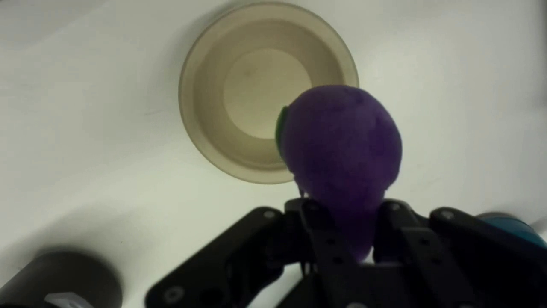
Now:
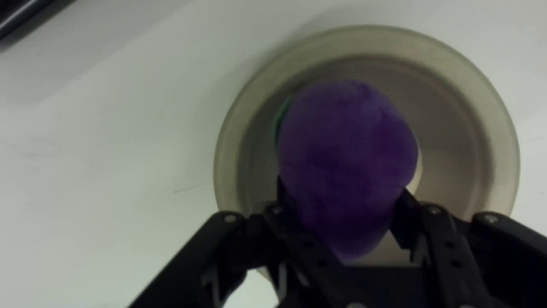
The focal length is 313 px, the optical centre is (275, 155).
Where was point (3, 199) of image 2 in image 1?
[1, 120]
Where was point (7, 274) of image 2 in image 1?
[6, 182]
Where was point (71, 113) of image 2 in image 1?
[60, 51]
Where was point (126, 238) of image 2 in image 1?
[107, 148]
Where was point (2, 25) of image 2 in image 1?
out of view
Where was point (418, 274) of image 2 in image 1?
on the gripper
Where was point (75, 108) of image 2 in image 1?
[63, 47]
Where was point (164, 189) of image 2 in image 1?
[137, 111]
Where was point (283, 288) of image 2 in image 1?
on the gripper
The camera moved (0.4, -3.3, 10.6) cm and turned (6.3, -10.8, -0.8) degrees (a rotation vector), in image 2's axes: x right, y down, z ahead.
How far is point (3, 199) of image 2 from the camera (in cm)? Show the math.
Match in image 1: (1, 120)
Lens distortion: small
Corrected for the turn = (1, 120) rotated by (-6.3, 10.8, 0.8) degrees = (93, 154)
Shift in x = 93 - 3 = 90 px
Pixels from centre = 93 - 275 = -182 px
Depth = (focal length * move right - pixels from centre * move ahead) / shift = (313 * 0.4 - (-182) * 10.6) / 90 = (125.2 - (-1929.2)) / 90 = 2054.4 / 90 = 22.8 cm
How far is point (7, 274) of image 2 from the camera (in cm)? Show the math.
Match in image 1: (6, 182)
Lens distortion: small
Corrected for the turn = (6, 182) rotated by (-6.3, 10.8, 0.8) degrees = (92, 209)
Shift in x = 92 - 7 = 85 px
Pixels from centre = 92 - 275 = -183 px
Depth = (focal length * move right - pixels from centre * move ahead) / shift = (313 * 0.4 - (-183) * 10.6) / 85 = (125.2 - (-1939.8)) / 85 = 2065 / 85 = 24.3 cm
